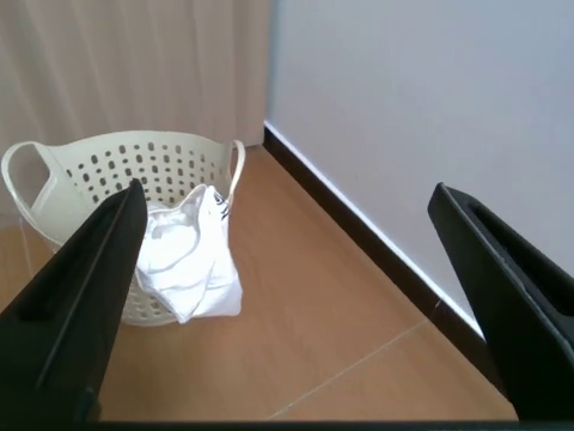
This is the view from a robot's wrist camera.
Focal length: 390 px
How far back from the lens is the surface at (477, 189)?
Answer:
About 0.75 m.
In this picture, how far from the camera is the surface at (13, 137)?
Answer:
About 0.93 m.
What's the depth of the surface at (132, 319) in this frame?
Answer:
About 0.86 m.
